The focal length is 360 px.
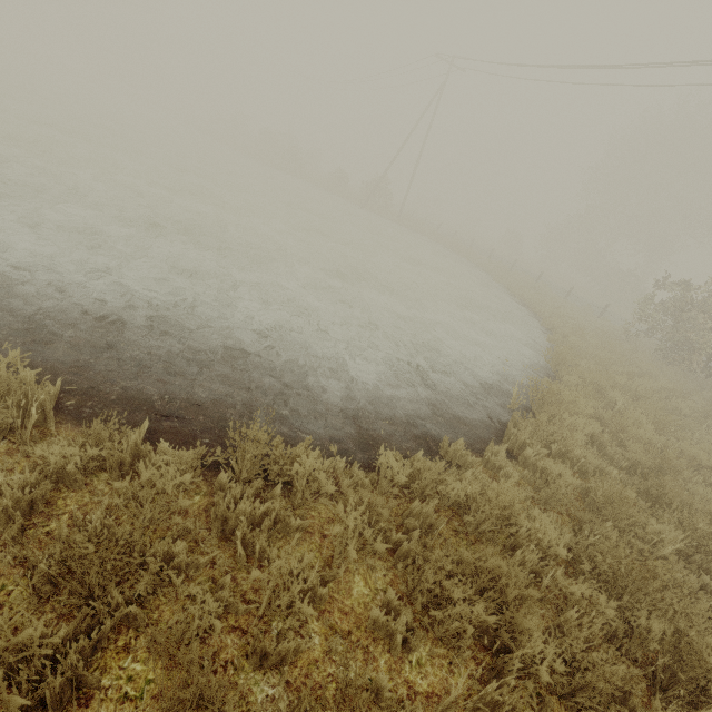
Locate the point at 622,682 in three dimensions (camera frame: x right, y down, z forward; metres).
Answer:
(1.89, 2.31, 2.52)

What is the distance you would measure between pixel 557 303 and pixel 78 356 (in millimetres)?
21169

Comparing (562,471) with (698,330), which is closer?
(562,471)

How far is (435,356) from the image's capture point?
8000mm

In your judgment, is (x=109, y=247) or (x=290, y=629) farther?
(x=109, y=247)

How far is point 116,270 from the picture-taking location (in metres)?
6.21

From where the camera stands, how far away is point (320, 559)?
2.96 m

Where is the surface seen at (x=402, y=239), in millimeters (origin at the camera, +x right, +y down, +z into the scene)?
(3135, -7894, 24172)

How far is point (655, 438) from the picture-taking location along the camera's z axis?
6773 mm

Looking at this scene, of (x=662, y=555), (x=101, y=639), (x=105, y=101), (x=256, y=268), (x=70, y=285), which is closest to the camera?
(x=101, y=639)

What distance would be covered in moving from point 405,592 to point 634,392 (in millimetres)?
9121

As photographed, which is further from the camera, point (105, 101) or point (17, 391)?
point (105, 101)

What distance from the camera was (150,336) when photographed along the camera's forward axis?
15.9 feet

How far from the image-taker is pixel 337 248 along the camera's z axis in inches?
579

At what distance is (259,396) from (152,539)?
210 cm

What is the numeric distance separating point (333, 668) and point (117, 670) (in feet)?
4.19

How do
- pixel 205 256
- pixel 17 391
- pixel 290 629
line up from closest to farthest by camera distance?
pixel 290 629
pixel 17 391
pixel 205 256

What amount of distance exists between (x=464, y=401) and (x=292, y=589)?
4.88 m

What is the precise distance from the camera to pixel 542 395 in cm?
651

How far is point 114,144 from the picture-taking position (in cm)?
1770
